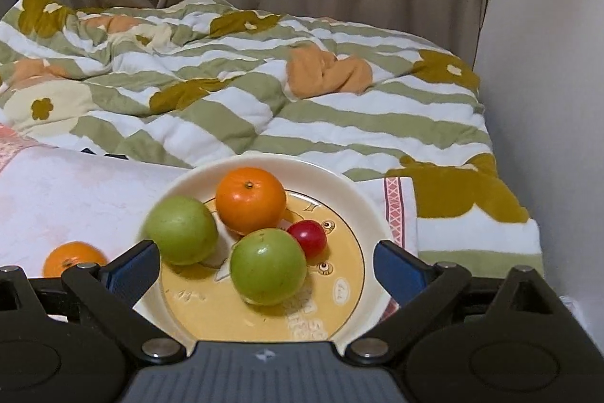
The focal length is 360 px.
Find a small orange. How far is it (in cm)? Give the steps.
Location: (249, 199)
Opposite edges: (216, 208), (284, 190)
Span in pixels = sqrt((284 - 216)**2 + (208 - 190)**2) = 70 px
Physical span ~ 5.6 cm
Depth = focal length * physical span / span in pixels = 360 * 5.6 / 70 = 28.8 cm
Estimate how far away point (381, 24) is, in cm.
127.6
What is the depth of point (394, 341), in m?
0.059
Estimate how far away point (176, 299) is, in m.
0.251
